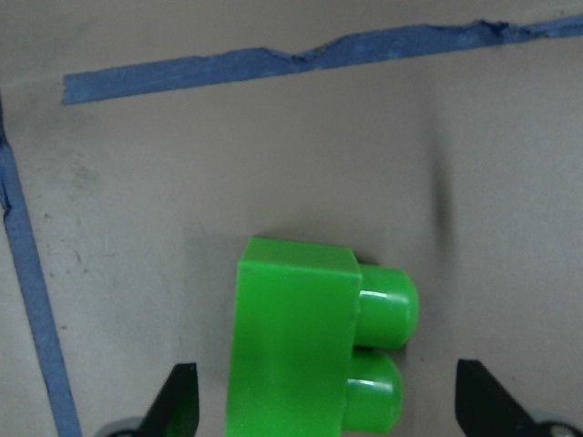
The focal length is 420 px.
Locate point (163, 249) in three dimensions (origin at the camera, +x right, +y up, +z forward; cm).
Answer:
(-4.9, -1.2, 16.0)

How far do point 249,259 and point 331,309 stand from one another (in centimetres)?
2.9

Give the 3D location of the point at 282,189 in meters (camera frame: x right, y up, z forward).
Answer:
(-0.004, 0.011, 0.155)

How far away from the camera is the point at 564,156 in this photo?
0.492 ft

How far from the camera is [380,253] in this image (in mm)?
159

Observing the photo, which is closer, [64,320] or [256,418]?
[256,418]

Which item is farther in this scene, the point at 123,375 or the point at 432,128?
the point at 123,375

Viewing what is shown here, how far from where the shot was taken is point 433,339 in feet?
0.54

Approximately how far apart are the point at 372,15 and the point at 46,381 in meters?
0.19

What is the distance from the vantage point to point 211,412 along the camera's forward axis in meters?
0.17

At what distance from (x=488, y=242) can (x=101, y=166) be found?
145mm

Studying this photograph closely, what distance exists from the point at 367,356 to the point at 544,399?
82mm

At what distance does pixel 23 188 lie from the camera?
157 mm

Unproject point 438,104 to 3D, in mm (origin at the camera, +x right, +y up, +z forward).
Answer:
(51, 40, 148)

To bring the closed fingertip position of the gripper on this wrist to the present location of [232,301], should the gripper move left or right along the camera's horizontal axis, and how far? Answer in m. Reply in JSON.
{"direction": "left", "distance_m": 0.035}

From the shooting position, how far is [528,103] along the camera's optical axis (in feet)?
0.48

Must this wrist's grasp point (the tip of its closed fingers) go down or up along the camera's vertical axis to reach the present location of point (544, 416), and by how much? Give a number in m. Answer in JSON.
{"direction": "down", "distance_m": 0.022}

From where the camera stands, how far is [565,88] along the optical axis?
5.73 inches

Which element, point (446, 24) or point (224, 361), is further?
point (224, 361)

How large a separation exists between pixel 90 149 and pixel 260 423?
0.11m

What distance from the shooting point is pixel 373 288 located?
136 millimetres

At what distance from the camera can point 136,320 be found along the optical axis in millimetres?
166

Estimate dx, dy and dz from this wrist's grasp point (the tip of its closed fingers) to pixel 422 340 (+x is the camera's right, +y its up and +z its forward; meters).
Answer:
(0.038, 0.010, 0.004)

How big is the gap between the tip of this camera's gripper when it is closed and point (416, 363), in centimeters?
3.7

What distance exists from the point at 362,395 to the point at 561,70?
129 millimetres
